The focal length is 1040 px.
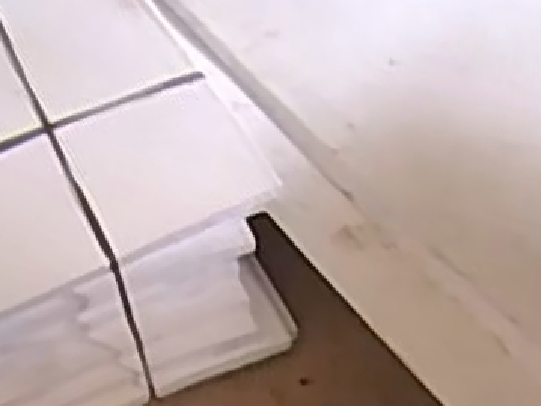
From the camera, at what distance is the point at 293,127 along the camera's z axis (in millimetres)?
719

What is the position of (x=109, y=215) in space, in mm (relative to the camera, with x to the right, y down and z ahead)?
(-93, 7, 608)

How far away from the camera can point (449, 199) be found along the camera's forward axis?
0.690 meters

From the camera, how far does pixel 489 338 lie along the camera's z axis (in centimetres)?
61.8

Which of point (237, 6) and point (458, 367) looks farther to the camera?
point (237, 6)

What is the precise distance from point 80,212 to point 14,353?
3.80 inches

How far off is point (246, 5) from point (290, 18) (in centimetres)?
3.7

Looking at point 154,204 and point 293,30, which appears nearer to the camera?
point 154,204

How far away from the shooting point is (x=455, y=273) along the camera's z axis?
2.133 ft

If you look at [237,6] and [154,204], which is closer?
[154,204]

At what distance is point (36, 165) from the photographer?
63.0cm

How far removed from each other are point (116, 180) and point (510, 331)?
0.251m

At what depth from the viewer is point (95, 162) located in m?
0.623

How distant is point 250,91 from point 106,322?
0.668 feet

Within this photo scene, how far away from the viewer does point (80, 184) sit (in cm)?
62.1

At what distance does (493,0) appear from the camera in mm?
781

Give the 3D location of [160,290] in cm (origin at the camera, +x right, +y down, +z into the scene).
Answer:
(-6.8, 5.4, 65.2)

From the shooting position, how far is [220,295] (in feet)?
2.171

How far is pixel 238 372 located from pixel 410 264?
0.132 meters

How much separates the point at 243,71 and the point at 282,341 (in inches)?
7.95

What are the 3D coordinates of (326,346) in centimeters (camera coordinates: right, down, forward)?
(3.7, 9.4, 68.8)
